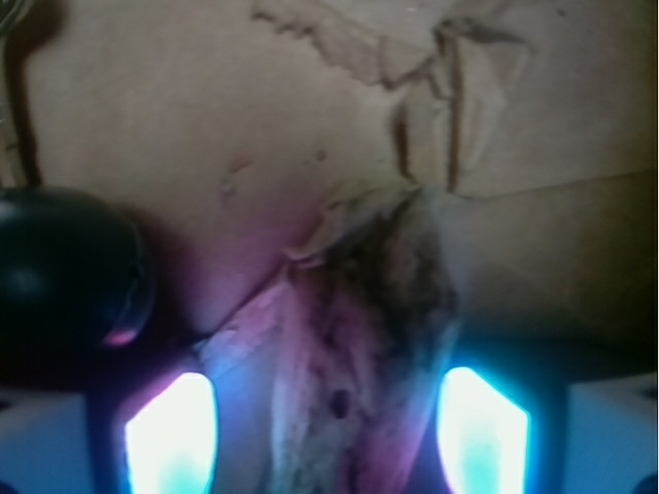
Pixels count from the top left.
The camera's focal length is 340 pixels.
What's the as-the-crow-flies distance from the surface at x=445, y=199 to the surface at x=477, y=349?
approx. 2.8 cm
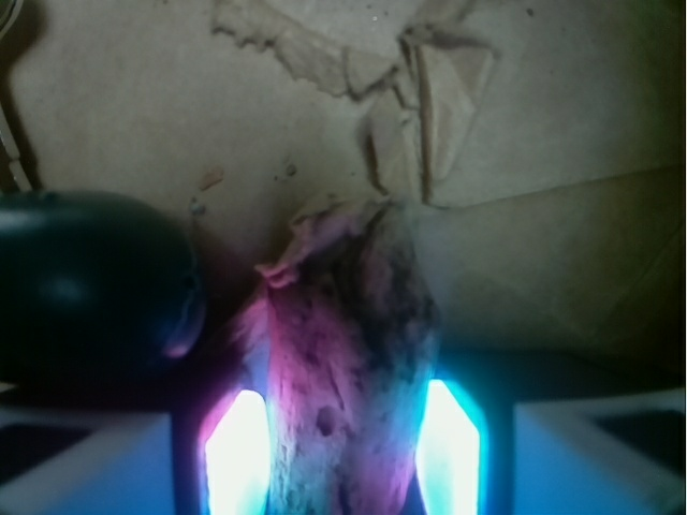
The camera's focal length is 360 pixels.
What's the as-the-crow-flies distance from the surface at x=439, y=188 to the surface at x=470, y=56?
approx. 1.8 cm
